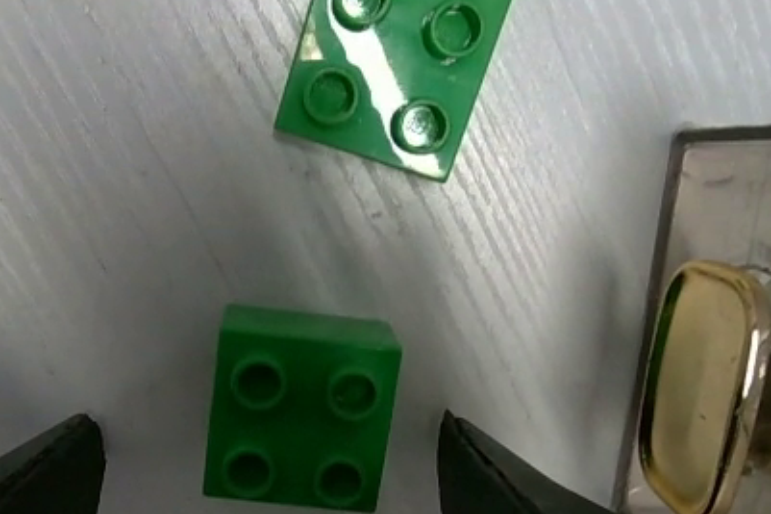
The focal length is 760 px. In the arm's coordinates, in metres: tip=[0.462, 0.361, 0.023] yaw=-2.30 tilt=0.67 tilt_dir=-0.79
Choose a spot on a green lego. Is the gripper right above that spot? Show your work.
Green lego: pixel (306, 384)
Where the gripper would land: (268, 431)
Error right in the image ~ 0.007 m
Error up in the image ~ 0.015 m
Image right, in the arm's axes = (cos(yaw), sin(yaw)) = (cos(-2.30), sin(-2.30)) = (-0.666, -0.746)
Image up, in the arm's axes = (-sin(yaw), cos(yaw)) = (0.746, -0.666)
Move = error right * image right + error up * image up = 0.007 * (-0.666, -0.746) + 0.015 * (0.746, -0.666) = (0.007, -0.015) m
Goal = tip + move = (0.462, 0.361) + (0.007, -0.015) = (0.469, 0.346) m
Distance to move = sqrt(0.007**2 + (-0.015)**2) = 0.017 m
Lined up (within 0.02 m)? 0.017 < 0.02, so yes
